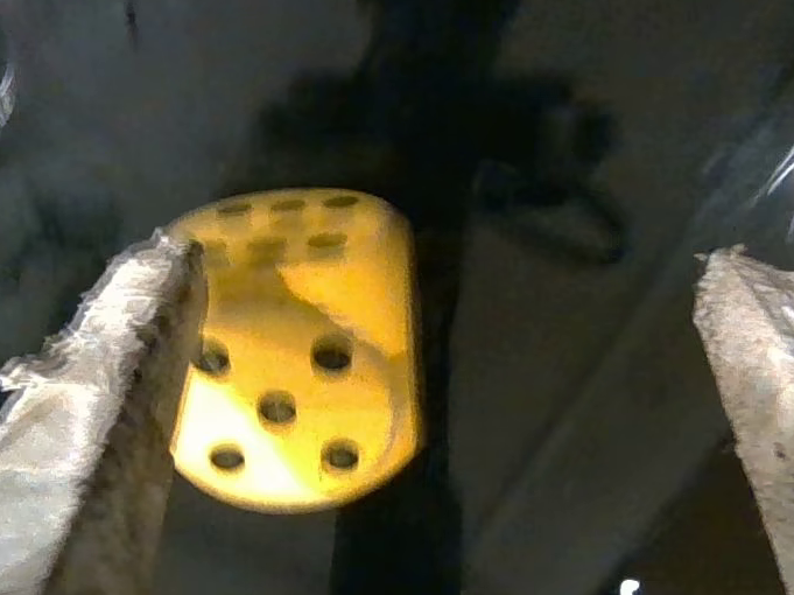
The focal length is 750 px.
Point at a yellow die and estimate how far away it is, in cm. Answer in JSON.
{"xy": [297, 351], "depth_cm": 14.7}
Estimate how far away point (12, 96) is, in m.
0.17
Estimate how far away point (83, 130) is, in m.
0.17
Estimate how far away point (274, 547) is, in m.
0.23
